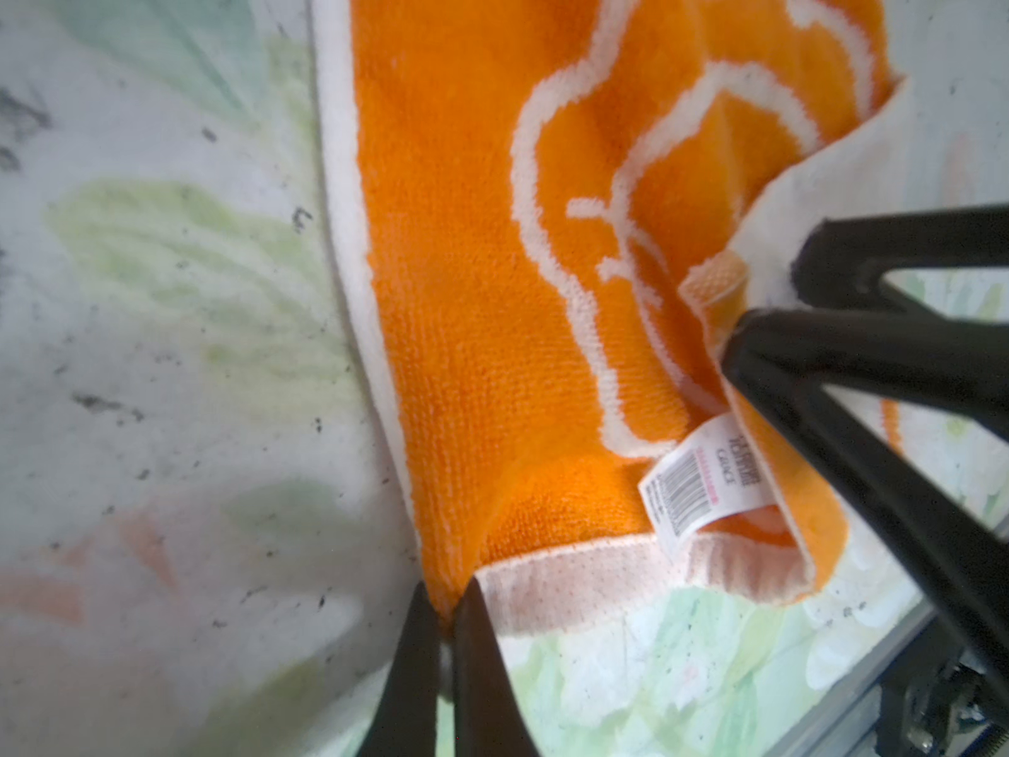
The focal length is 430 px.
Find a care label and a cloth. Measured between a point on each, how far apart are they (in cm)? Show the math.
Care label: at (704, 482), depth ≈ 10.7 cm
Cloth: at (557, 148), depth ≈ 9.1 cm
Gap across the image ≈ 8.2 cm
Depth gap = 10.7 - 9.1 = 1.6 cm
Straight-line distance = sqrt(gap across the image^2 + depth gap^2) = sqrt(8.2^2 + 1.6^2) = 8.4 cm
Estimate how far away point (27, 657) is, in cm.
6.7
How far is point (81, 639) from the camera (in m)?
0.07
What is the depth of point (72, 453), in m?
0.07
